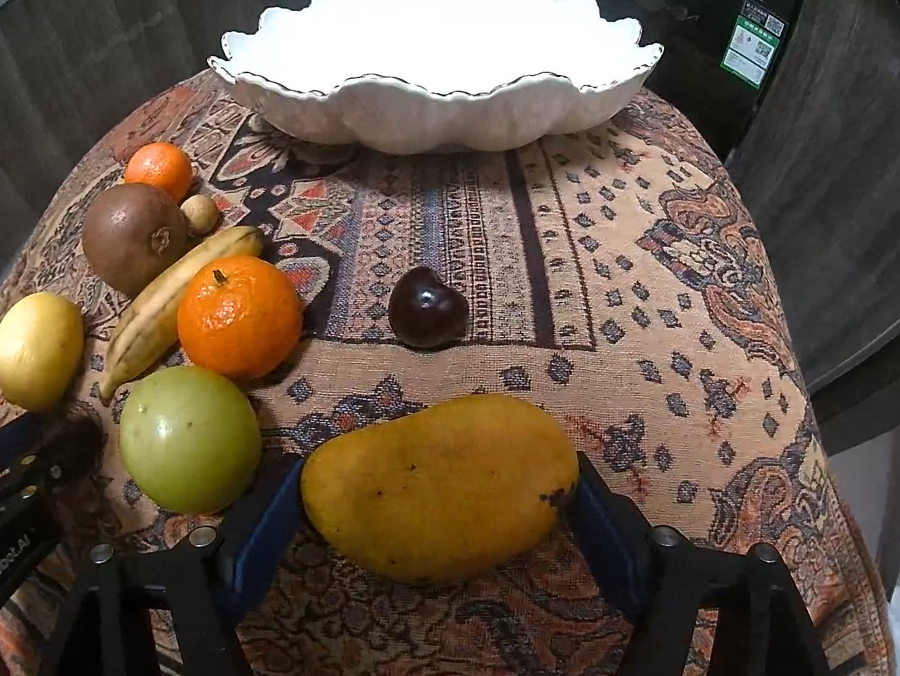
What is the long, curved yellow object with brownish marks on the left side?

A banana

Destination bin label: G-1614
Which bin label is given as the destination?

The destination bin label is G-1614.

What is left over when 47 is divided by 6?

The remainder is 5.

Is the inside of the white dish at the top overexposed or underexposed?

Overexposed

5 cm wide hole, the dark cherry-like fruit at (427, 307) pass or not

Yes

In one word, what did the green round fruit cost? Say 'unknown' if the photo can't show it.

Unknown

